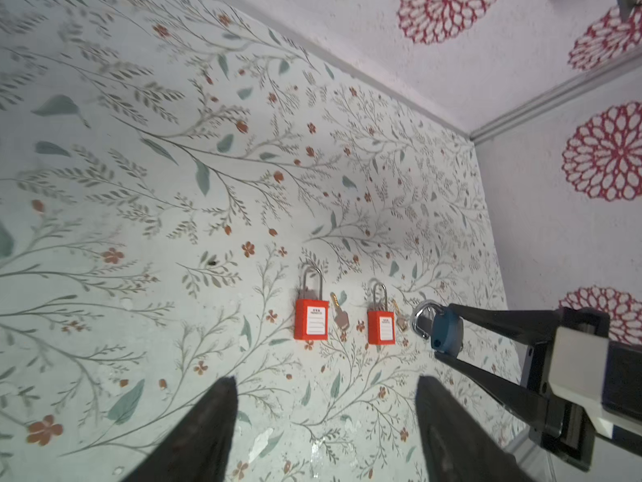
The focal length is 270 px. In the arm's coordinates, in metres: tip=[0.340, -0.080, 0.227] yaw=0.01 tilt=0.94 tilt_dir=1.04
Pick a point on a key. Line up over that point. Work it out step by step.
Key: at (342, 318)
Going straight down, the gripper lands at: (189, 349)
Error right in the image ≈ 0.192 m
Error up in the image ≈ 0.030 m
Image right, in the arm's axes = (cos(yaw), sin(yaw)) = (cos(0.01), sin(0.01)) = (1.000, 0.010)
Image up, in the arm's axes = (-sin(yaw), cos(yaw)) = (-0.010, 1.000)
Move = error right × image right + error up × image up = 0.192 × (1.000, 0.010) + 0.030 × (-0.010, 1.000) = (0.192, 0.032) m
Goal = tip + move = (0.340, -0.080) + (0.192, 0.032) = (0.532, -0.048) m
Distance to move = √(0.192² + 0.032²) = 0.195 m
Already lined up (within 0.02 m)? 0.195 ≥ 0.02, so no
